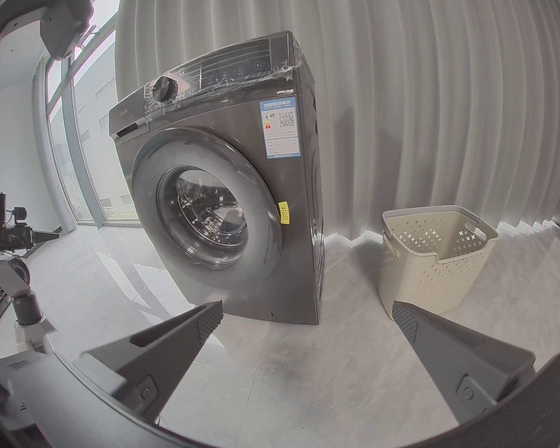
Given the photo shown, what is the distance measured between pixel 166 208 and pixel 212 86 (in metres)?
0.379

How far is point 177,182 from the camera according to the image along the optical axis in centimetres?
48.2

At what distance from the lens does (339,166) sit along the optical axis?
0.845m

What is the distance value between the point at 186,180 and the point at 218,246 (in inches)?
9.57

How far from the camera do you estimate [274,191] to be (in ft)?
1.250

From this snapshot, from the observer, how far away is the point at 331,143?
2.614ft

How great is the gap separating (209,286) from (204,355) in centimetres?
26.7

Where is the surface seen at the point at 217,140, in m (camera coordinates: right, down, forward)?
(-0.132, -0.169, 0.348)

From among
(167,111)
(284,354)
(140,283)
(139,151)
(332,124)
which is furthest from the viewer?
(140,283)

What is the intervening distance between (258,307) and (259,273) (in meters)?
0.191

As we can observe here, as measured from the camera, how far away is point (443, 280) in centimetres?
41.3

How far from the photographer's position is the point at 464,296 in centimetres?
45.4

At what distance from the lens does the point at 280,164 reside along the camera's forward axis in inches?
13.68

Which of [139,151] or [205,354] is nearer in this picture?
[139,151]

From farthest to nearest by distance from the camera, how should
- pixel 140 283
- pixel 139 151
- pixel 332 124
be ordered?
pixel 140 283 → pixel 332 124 → pixel 139 151

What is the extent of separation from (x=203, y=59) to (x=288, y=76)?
188mm

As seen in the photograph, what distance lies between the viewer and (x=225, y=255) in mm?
569

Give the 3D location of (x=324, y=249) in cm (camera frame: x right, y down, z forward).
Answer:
(24.8, 14.7, 100.4)

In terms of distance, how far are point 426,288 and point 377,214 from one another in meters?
0.578

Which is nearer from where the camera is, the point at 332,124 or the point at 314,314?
the point at 314,314

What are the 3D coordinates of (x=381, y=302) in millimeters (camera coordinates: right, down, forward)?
(400, 324, 642)

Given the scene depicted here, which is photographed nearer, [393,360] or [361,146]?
[393,360]

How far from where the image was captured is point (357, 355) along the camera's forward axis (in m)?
0.493
